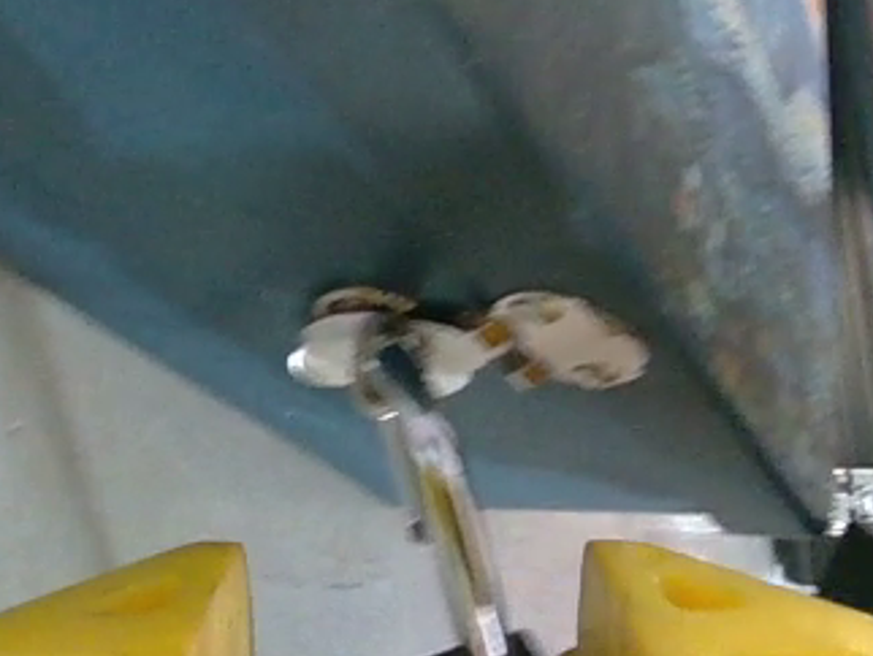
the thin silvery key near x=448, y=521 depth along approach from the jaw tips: 1.2 cm
